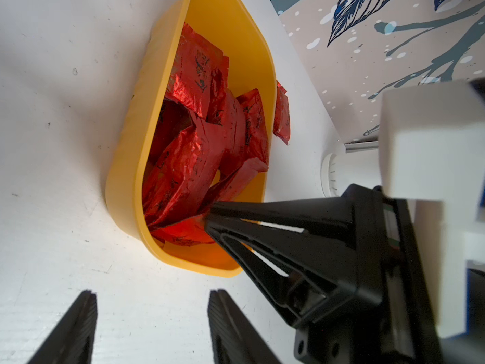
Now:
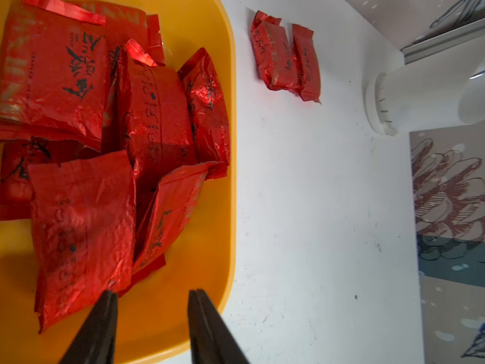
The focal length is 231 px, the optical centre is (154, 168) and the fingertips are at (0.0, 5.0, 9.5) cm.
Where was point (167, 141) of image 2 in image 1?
[236, 137]
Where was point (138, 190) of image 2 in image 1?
[222, 158]
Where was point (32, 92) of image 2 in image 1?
[182, 76]
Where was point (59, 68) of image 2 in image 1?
[192, 68]
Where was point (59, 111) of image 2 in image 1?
[191, 93]
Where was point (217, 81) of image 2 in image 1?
[262, 111]
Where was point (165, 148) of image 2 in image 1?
[235, 141]
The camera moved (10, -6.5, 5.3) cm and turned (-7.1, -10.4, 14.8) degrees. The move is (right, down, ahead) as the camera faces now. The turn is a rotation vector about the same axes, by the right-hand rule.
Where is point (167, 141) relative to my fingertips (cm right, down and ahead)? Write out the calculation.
Match in image 1: (236, 137)
Lens distortion: small
Without the rotation = (236, 137) rotated by (7.1, 10.4, -14.8) degrees = (274, 75)
Parallax in x = 274 - 167 = 107 px
Pixels from centre = 274 - 154 = 120 px
Depth = (focal length * move right - pixels from centre * move ahead) / parallax = (231 * 10 - 120 * 5.3) / 107 = (2310 - 636) / 107 = 1674 / 107 = 15.6 cm
Right of the camera = (x - centre x) * depth / focal length = (167 - 154) * 15.6 / 231 = 0.9 cm
Down from the camera = (y - centre y) * depth / focal length = (141 - 168) * 15.6 / 231 = -1.8 cm
From the fingertips = (right, down, depth) - fingertips = (0.9, -1.8, 15.6) - (0.0, 5.0, 9.5) = (0.9, -6.8, 6.1) cm
Between the fingers? no
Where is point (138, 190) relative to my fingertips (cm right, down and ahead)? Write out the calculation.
Match in image 1: (222, 158)
Lens distortion: small
Without the rotation = (222, 158) rotated by (7.1, 10.4, -14.8) degrees = (263, 103)
Parallax in x = 263 - 138 = 125 px
Pixels from centre = 263 - 154 = 109 px
Depth = (focal length * move right - pixels from centre * move ahead) / parallax = (231 * 10 - 109 * 5.3) / 125 = (2310 - 577.7) / 125 = 1732.3 / 125 = 13.9 cm
Right of the camera = (x - centre x) * depth / focal length = (138 - 154) * 13.9 / 231 = -1.0 cm
Down from the camera = (y - centre y) * depth / focal length = (190 - 168) * 13.9 / 231 = 1.3 cm
From the fingertips = (right, down, depth) - fingertips = (-1.0, 1.3, 13.9) - (0.0, 5.0, 9.5) = (-1.0, -3.7, 4.4) cm
Between the fingers? no
